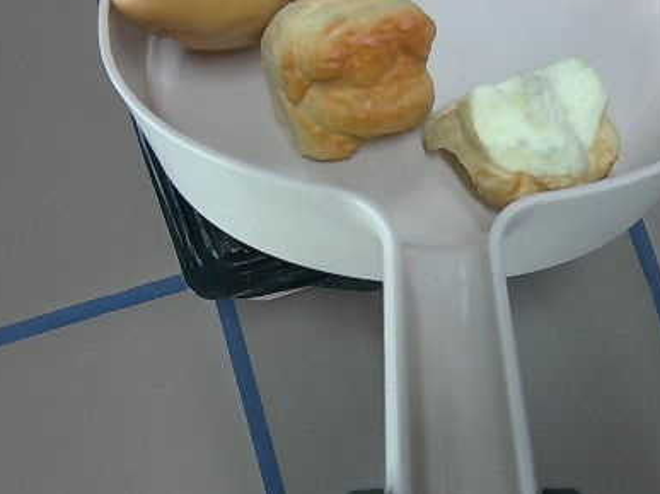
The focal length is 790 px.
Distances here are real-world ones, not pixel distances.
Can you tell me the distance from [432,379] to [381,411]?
0.28 m

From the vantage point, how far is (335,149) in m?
0.25

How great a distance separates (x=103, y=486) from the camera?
0.44 m

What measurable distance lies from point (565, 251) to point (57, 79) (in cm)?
36.7

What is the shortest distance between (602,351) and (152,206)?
0.27m

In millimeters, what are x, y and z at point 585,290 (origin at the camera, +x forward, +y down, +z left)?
(435, 24, -144)

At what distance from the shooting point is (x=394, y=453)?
14.7 cm

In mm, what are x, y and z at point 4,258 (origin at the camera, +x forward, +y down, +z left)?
(469, 7, 184)

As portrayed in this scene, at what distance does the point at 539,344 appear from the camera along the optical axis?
43.2cm

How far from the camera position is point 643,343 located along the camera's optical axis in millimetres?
427

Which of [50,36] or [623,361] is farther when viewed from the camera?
[50,36]

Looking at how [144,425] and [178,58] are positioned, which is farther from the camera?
[144,425]

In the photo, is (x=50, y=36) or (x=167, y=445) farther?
(x=50, y=36)

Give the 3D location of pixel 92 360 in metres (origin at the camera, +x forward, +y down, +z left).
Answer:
(0.453, 0.063, 0.131)

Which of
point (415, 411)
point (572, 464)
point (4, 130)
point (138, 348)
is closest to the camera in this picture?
point (415, 411)

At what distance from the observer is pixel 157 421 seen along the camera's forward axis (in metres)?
0.44

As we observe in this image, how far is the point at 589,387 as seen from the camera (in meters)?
0.42

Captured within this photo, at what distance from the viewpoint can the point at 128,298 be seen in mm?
458

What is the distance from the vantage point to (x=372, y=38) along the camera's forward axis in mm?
228

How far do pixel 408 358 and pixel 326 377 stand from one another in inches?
10.93

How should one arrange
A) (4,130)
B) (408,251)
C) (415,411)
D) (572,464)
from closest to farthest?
(415,411), (408,251), (572,464), (4,130)

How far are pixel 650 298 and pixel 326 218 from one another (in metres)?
0.30

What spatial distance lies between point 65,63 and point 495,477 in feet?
1.36
